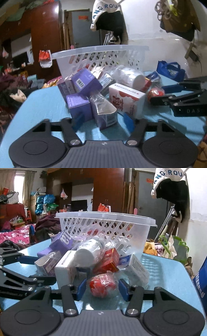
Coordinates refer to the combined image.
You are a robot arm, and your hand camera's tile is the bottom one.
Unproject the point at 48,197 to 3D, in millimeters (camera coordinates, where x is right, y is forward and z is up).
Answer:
(-1694, 2615, 1705)

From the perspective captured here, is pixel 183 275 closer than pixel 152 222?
No

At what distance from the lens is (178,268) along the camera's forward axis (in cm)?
27.1

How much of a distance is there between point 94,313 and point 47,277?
13.4cm

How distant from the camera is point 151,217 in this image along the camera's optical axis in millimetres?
2393

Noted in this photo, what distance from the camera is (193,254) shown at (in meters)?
0.737

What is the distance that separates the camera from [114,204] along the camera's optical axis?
233.0cm

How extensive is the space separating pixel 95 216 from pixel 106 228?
0.037 m

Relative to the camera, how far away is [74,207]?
302.0 cm

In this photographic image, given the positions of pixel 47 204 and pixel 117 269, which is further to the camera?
pixel 47 204

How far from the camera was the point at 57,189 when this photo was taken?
9.014 feet

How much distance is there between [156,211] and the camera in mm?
2294

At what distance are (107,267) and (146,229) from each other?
0.119 metres

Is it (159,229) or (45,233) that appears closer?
(45,233)

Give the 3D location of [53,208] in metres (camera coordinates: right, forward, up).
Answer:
(-1.523, 2.786, 1.357)

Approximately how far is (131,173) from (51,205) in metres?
2.539

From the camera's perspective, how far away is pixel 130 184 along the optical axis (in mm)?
2352
